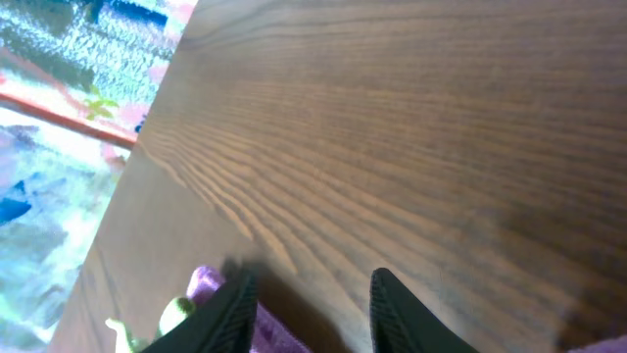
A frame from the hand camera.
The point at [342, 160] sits 22.7 centimeters from the camera.
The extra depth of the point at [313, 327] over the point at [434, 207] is 3.0 centimeters.
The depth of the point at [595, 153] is 13.0 centimeters.
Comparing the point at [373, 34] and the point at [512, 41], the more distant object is the point at [373, 34].
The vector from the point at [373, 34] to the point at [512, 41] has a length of 10.4 centimeters.
